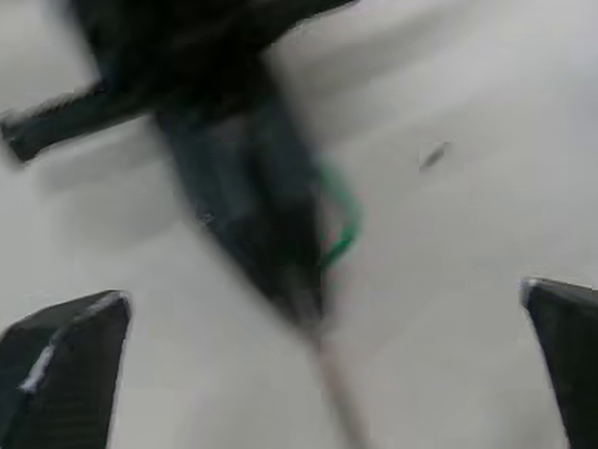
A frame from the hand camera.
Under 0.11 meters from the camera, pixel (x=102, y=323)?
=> yes
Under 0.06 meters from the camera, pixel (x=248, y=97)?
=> no
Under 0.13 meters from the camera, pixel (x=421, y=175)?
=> no
